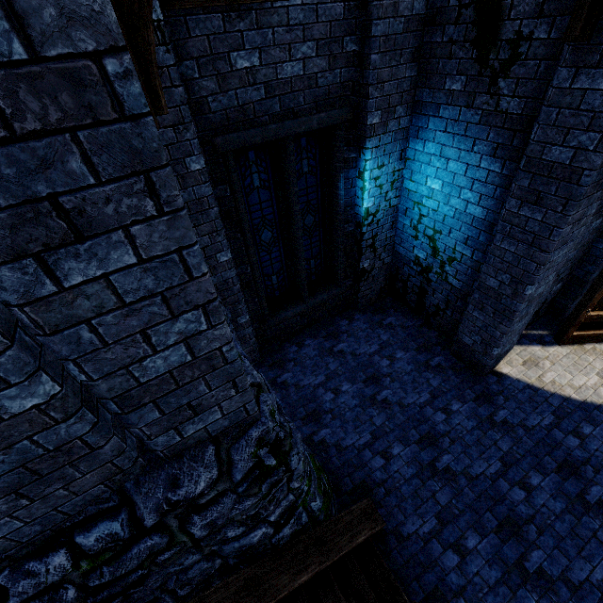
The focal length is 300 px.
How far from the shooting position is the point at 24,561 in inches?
81.7

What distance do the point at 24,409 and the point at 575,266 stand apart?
862cm

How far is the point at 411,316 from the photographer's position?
25.1ft

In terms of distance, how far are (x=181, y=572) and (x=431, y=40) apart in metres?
7.57

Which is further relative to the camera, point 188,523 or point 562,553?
point 562,553

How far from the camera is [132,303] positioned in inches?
59.1

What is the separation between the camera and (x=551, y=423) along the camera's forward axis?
542 cm

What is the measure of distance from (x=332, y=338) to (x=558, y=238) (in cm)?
459

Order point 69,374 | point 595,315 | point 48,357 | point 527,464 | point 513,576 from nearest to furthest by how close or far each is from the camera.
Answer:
1. point 48,357
2. point 69,374
3. point 513,576
4. point 527,464
5. point 595,315

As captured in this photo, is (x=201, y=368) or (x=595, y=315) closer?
(x=201, y=368)

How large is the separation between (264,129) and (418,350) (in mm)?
5423

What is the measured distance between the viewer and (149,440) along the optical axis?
2.13 metres

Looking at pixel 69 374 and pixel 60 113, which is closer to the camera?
pixel 60 113

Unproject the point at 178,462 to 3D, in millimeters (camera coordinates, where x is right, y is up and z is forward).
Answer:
(-970, -1268, 2379)

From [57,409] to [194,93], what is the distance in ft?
12.9

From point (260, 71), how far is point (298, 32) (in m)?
0.72

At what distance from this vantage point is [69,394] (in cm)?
166

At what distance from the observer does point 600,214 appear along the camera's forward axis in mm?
5277

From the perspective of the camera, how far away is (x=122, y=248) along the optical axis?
1337mm

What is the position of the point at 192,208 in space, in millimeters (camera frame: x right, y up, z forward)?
(-1568, 1337, 4344)

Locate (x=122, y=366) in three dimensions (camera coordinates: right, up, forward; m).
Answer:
(-0.99, -0.36, 1.68)

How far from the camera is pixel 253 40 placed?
12.7 ft

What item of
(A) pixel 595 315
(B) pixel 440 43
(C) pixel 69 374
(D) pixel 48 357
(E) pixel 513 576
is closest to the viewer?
(D) pixel 48 357
